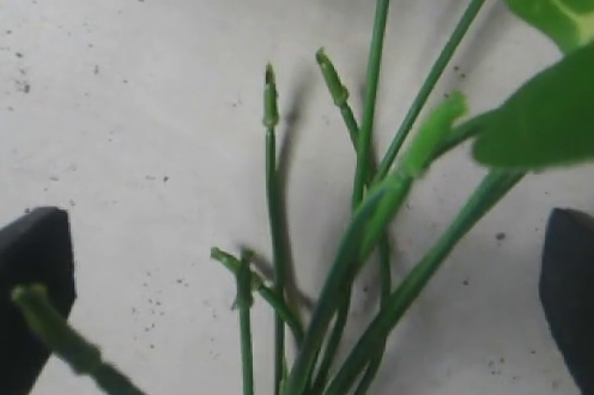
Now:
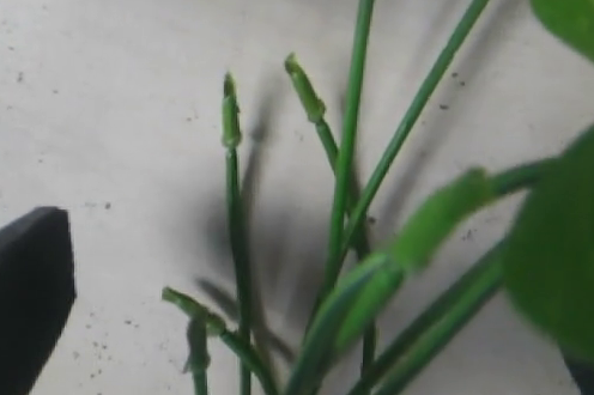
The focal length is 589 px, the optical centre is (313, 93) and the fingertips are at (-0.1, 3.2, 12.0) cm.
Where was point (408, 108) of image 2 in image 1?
[418, 94]
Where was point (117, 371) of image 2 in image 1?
[168, 325]
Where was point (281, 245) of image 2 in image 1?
[310, 213]
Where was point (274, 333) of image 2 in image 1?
[303, 292]
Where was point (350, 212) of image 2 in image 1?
[368, 184]
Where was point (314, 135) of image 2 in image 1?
[339, 118]
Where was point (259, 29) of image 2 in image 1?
[294, 28]
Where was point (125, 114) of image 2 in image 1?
[181, 100]
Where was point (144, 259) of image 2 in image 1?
[194, 224]
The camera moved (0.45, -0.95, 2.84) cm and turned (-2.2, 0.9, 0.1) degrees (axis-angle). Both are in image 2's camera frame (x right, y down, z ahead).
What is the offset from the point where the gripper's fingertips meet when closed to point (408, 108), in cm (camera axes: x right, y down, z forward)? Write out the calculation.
Match in image 1: (418, 94)
Lens distortion: small
Corrected for the turn = (418, 94) rotated by (2.2, -0.9, -0.1) degrees = (409, 71)
Parallax in y = 71 − 108 = -37 px
Pixels from centre = 71 − 93 = -22 px
Depth = (focal length × move down − pixels from centre × move ahead) / parallax = (589 × (-0.95) − (-22) × 2.84) / (-37) = (-559.55 − (-62.48)) / (-37) = -497.07 / (-37) = 13.4 cm
Right of the camera = (x − centre x) × depth / focal length = (408 − 313) × 13.4 / 589 = 2.2 cm
Down from the camera = (y − centre y) × depth / focal length = (108 − 93) × 13.4 / 589 = 0.3 cm
From the fingertips = (right, down, depth) − fingertips = (2.2, 0.3, 13.4) − (-0.1, 3.2, 12.0) = (2.3, -2.9, 1.4) cm
If I closed now, would that point be between the fingertips? no
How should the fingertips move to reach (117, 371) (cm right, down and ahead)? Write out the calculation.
Match in image 1: (168, 325)
Lens distortion: small
Corrected for the turn = (168, 325) rotated by (2.2, -0.9, -0.1) degrees = (161, 300)
Parallax in y = 300 − 371 = -71 px
Pixels from centre = 300 − 93 = 207 px
Depth = (focal length × move down − pixels from centre × move ahead) / parallax = (589 × (-0.95) − 207 × 2.84) / (-71) = (-559.55 − 587.88) / (-71) = -1147.43 / (-71) = 16.2 cm
Right of the camera = (x − centre x) × depth / focal length = (117 − 313) × 16.2 / 589 = -5.4 cm
Down from the camera = (y − centre y) × depth / focal length = (371 − 93) × 16.2 / 589 = 7.6 cm
From the fingertips = (right, down, depth) − fingertips = (-5.4, 7.6, 16.2) − (-0.1, 3.2, 12.0) = (-5.3, 4.4, 4.2) cm
If I closed now, would that point be between the fingertips? no
